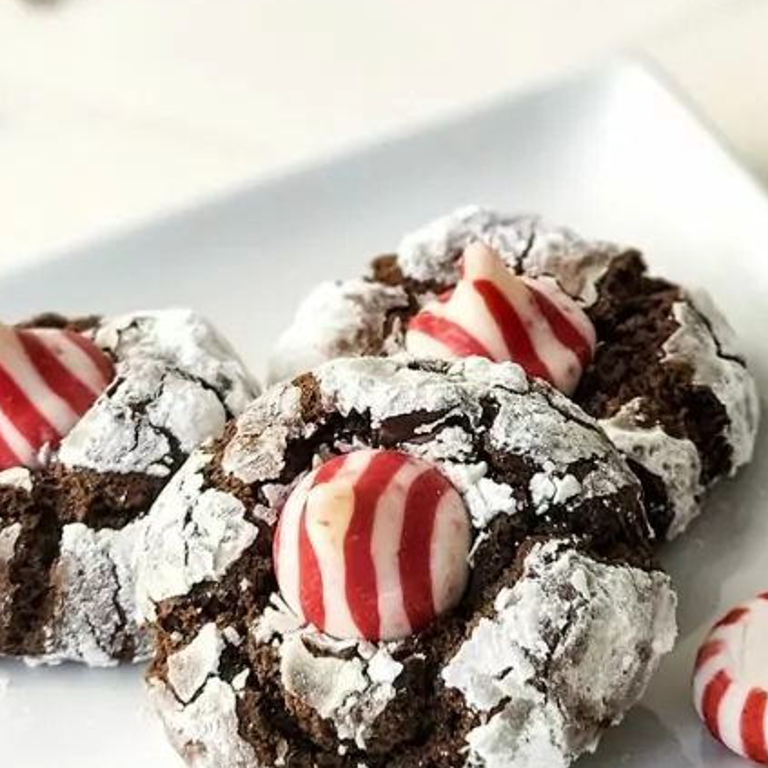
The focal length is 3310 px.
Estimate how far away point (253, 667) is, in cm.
36.6
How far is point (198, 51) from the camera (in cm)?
50.6
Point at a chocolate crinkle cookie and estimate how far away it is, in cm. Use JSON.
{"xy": [403, 590], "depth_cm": 36.1}
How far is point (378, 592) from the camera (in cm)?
36.1
